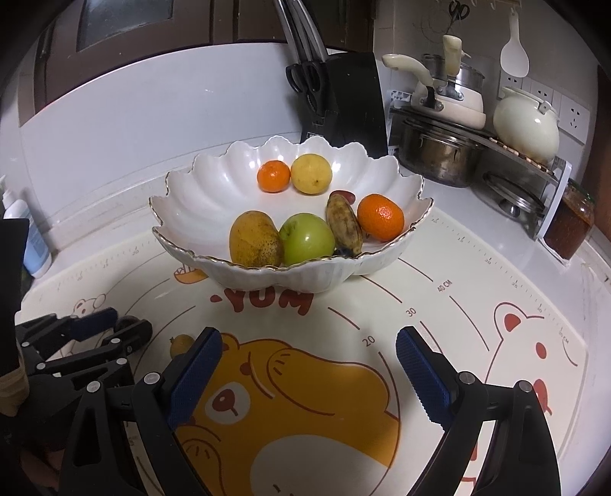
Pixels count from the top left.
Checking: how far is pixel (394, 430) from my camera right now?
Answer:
~4.6 in.
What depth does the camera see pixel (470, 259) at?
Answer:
~9.5 in.
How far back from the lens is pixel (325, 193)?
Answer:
~12.3 in.
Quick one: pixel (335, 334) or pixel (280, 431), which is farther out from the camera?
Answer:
Pixel (335, 334).
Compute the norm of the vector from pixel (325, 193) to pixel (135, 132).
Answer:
~12.5 in.
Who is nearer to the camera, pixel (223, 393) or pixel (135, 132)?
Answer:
Pixel (223, 393).
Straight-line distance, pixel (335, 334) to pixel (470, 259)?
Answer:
~7.8 in.
